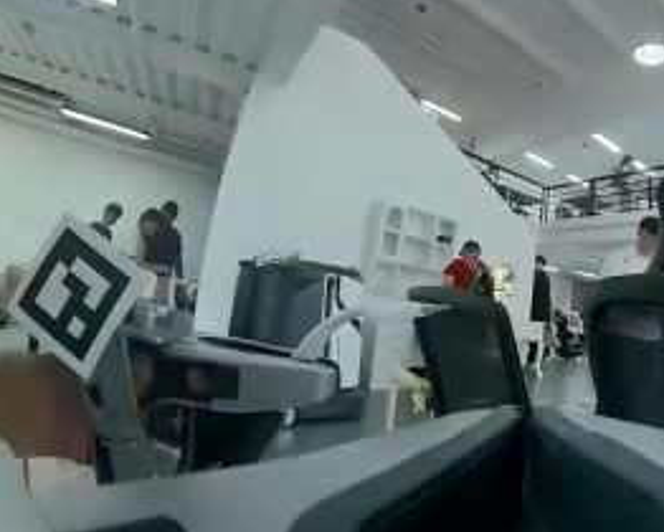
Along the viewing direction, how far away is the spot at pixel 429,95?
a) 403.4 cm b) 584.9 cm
b

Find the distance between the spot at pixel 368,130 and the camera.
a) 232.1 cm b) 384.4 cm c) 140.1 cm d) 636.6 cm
b

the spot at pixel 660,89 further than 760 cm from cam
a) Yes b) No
b

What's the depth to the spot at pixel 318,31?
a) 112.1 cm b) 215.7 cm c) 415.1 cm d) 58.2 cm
b

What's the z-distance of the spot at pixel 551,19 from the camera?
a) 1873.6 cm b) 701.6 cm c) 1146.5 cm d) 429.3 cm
d

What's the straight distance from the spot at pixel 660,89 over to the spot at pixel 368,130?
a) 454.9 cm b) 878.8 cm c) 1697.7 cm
a

